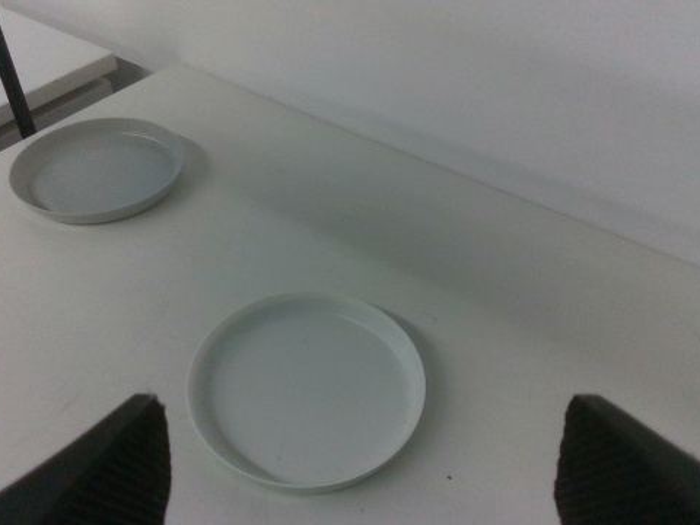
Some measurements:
| camera-to-point at 620,353 distance | 57.0 cm |
| Euclidean the point at 280,448–the white bowl at 308,387 | 5.9 cm |
| the point at 318,282 range from camera | 62.1 cm |
